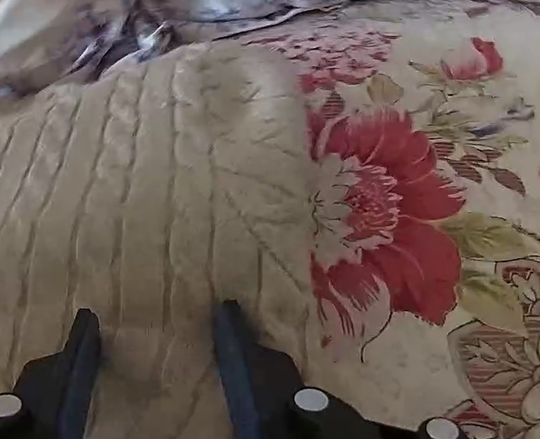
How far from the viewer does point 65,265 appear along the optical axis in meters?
0.125

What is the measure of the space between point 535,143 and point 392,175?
0.080 metres

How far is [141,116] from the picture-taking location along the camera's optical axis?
0.164 m

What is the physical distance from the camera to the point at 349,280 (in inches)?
6.43

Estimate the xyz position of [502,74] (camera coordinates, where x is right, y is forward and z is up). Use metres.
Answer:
(0.137, 0.218, 0.078)

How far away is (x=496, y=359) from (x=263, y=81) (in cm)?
13.4

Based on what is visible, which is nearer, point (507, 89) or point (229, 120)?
point (229, 120)

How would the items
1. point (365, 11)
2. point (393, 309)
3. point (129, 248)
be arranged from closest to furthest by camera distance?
point (129, 248)
point (393, 309)
point (365, 11)

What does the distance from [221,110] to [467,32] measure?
0.184m

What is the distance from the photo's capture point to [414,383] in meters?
0.136

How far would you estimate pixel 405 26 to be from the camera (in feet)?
0.826

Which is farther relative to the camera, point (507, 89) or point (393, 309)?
point (507, 89)

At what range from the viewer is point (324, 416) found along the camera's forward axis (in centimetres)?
7.6

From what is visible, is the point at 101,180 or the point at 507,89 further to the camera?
the point at 507,89

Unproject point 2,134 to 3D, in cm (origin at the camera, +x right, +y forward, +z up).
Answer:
(-11.7, 16.7, 3.8)

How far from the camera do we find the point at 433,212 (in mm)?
175

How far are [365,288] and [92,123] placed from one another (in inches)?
4.93

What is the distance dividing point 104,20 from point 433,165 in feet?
0.707

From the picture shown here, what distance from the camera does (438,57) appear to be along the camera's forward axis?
0.761 ft

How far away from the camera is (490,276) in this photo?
0.155 metres

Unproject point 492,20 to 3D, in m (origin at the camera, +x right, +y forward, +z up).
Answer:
(0.156, 0.248, 0.126)

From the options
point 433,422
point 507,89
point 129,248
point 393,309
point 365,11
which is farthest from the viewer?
point 365,11

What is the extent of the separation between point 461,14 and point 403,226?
17.5 cm
